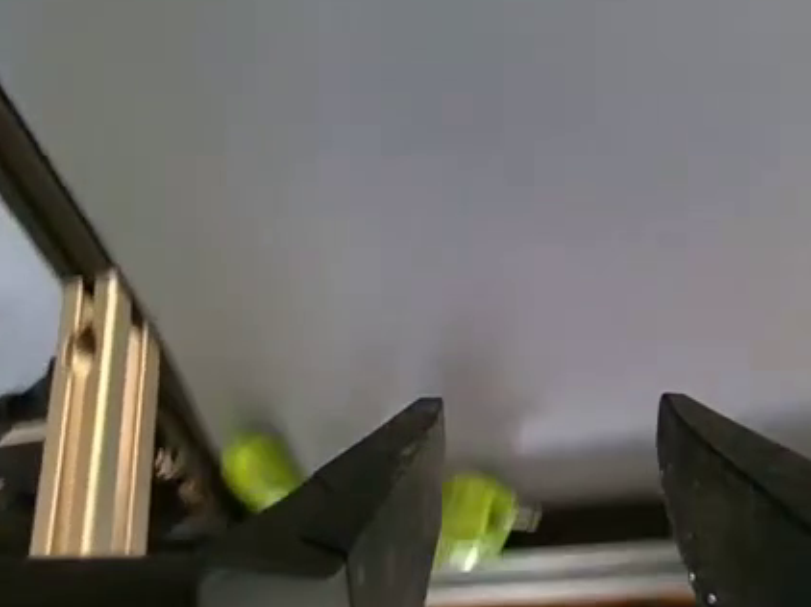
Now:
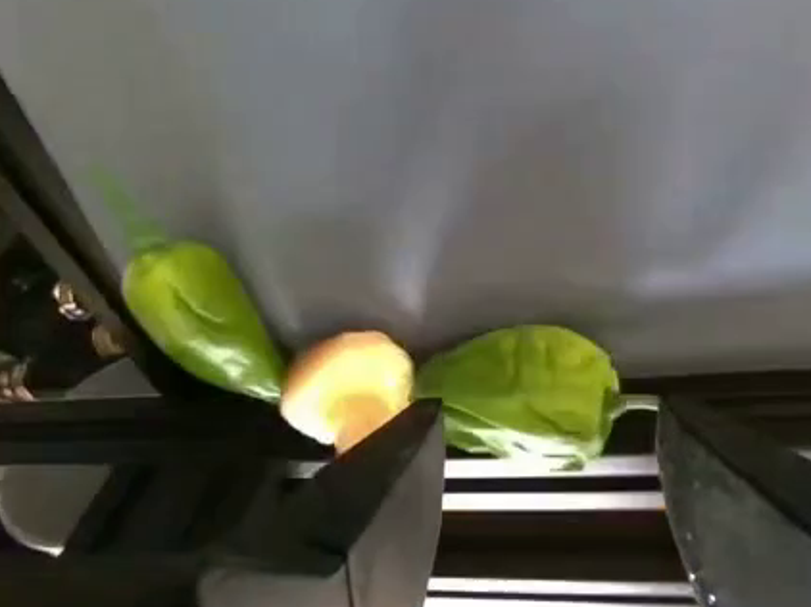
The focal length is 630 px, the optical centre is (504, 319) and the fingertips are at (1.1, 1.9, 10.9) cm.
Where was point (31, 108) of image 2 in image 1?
[177, 366]
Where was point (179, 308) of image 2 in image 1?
[255, 477]
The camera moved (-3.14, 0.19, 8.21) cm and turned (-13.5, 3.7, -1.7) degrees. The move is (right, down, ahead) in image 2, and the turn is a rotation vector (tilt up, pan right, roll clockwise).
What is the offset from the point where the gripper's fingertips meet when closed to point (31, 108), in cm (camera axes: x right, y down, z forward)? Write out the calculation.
Match in image 1: (177, 366)
Lens distortion: small
Corrected for the turn = (177, 366) rotated by (13.5, -3.7, 1.7) degrees = (120, 205)
Disparity in y = 205 - 108 = 97 px
Pixels from centre = 205 - 319 = -114 px
Depth = (focal length * move down - pixels from centre * move ahead) / disparity = (630 * 0.19 - (-114) * 8.21) / 97 = (119.7 - (-935.94)) / 97 = 1055.64 / 97 = 10.9 cm
Right of the camera = (x - centre x) * depth / focal length = (31 - 504) * 10.9 / 630 = -8.2 cm
Down from the camera = (y - centre y) * depth / focal length = (108 - 319) * 10.9 / 630 = -3.7 cm
From the fingertips = (right, down, depth) - fingertips = (-8.2, -3.7, 10.9) - (1.1, 1.9, 10.9) = (-9.3, -5.6, 0.0) cm
Is that point where the fingertips would close? no
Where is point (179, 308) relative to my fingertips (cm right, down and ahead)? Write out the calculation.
Match in image 1: (255, 477)
Lens distortion: small
Corrected for the turn = (255, 477) rotated by (13.5, -3.7, 1.7) degrees = (212, 320)
Disparity in x = 212 - 179 = 33 px
Pixels from centre = 212 - 504 = -292 px
Depth = (focal length * move right - pixels from centre * move ahead) / disparity = (630 * (-3.14) - (-292) * 8.21) / 33 = (-1978.2 - (-2397.32)) / 33 = 419.12 / 33 = 12.7 cm
Right of the camera = (x - centre x) * depth / focal length = (179 - 504) * 12.7 / 630 = -6.6 cm
Down from the camera = (y - centre y) * depth / focal length = (308 - 319) * 12.7 / 630 = -0.2 cm
From the fingertips = (right, down, depth) - fingertips = (-6.6, -0.2, 12.7) - (1.1, 1.9, 10.9) = (-7.7, -2.1, 1.8) cm
Is that point where the fingertips would close? no
